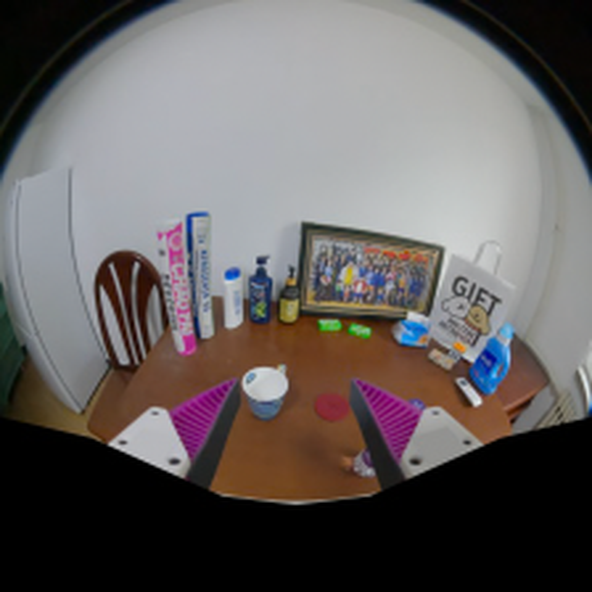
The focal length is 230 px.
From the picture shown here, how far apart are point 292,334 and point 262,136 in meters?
0.72

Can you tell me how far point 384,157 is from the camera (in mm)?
720

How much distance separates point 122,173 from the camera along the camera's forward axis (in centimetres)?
66.7

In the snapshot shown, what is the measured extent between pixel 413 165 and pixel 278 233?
0.62 m

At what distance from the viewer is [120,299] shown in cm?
77.8

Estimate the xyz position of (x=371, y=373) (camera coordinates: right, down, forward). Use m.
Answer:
(0.220, 0.236, 0.636)

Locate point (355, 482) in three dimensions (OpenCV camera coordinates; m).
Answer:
(0.117, 0.380, 0.336)

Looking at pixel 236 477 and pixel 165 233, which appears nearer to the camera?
pixel 236 477

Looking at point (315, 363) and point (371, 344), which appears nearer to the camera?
point (315, 363)

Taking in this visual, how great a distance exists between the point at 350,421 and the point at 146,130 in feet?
4.11

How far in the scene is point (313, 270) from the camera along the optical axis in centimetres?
84.5

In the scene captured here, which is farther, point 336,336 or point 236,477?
point 336,336

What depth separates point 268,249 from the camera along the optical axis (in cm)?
87.1

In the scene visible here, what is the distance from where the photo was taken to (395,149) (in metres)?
0.70

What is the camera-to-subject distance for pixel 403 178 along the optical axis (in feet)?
2.48

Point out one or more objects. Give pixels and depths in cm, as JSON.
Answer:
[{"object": "gift bag", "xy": [474, 305], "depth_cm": 64.8}, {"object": "wooden counter", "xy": [265, 455], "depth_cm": 38.6}, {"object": "white cup", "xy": [265, 392], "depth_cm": 48.2}]

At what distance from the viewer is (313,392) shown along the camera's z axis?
0.56 m

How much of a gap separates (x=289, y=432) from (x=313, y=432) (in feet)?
0.18
